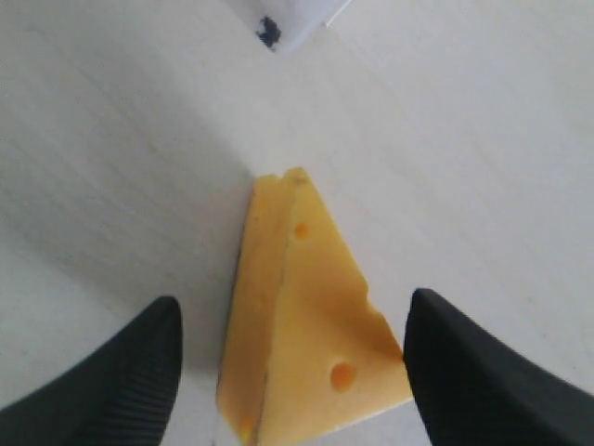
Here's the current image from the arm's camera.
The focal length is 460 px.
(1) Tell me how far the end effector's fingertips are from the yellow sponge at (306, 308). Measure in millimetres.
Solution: 13 millimetres.
